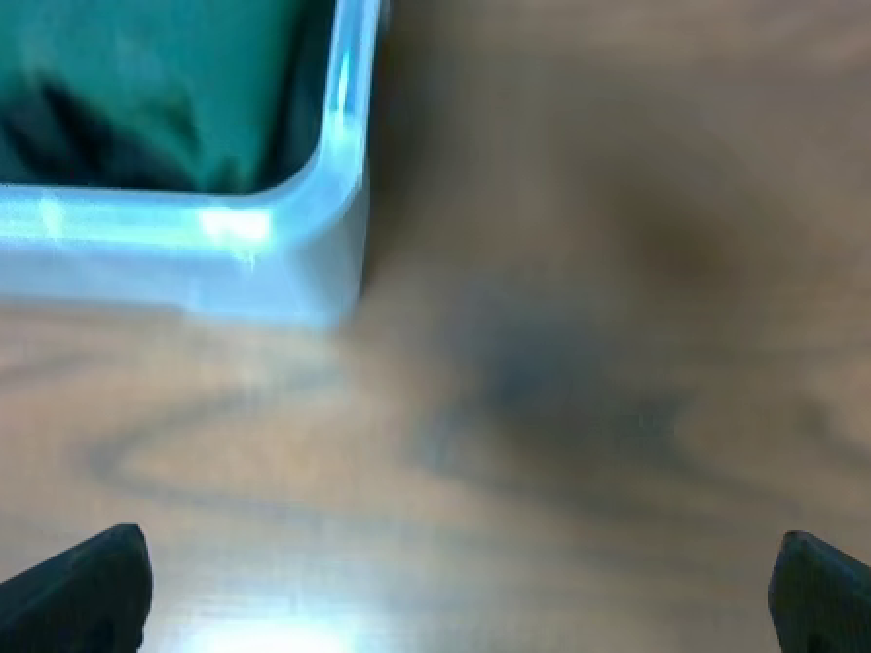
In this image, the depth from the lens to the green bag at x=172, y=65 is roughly 16.8 cm.
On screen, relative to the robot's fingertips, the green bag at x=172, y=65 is higher.
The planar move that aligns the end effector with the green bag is 7.7 cm to the left and 7.0 cm up.
